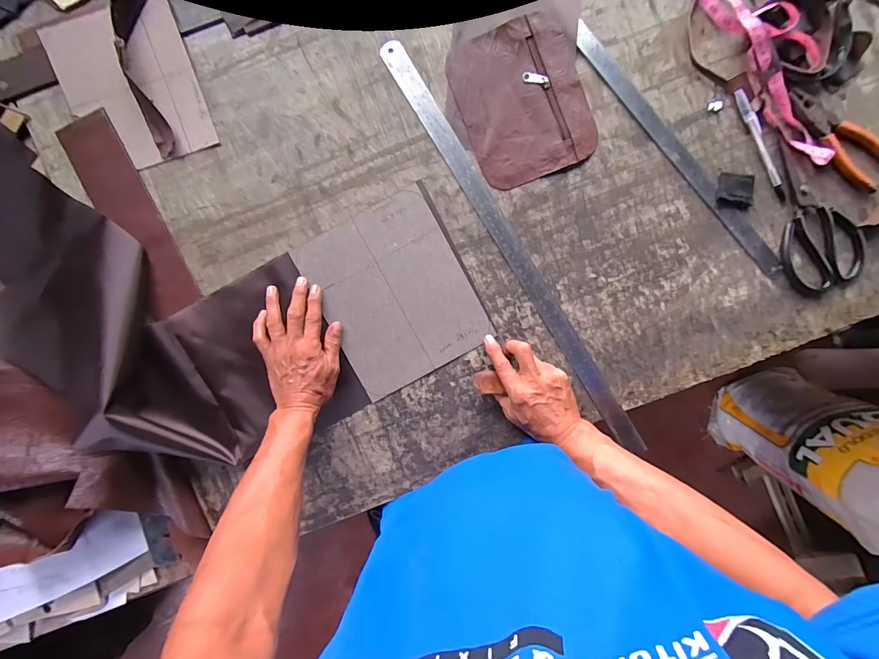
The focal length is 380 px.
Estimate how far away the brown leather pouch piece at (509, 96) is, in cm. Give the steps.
Opposite edges: (524, 5), (523, 185)
Physical size across the view: about 22.9 cm
Apparent size = sqrt((524 - 523)^2 + (185 - 5)^2) = 180 px
Depth = focal length * physical size / apparent size = 380 * 22.9 / 180 = 48.3 cm
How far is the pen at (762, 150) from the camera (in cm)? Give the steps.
Opposite edges: (737, 89), (786, 198)
Physical size across the view: about 15.2 cm
Apparent size = sqrt((786 - 737)^2 + (198 - 89)^2) = 120 px
Depth = focal length * physical size / apparent size = 380 * 15.2 / 120 = 48.1 cm
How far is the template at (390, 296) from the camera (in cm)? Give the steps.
Opposite edges: (353, 217), (437, 368)
Physical size across the view: about 23.0 cm
Apparent size = sqrt((437 - 353)^2 + (368 - 217)^2) = 173 px
Depth = focal length * physical size / apparent size = 380 * 23.0 / 173 = 50.5 cm
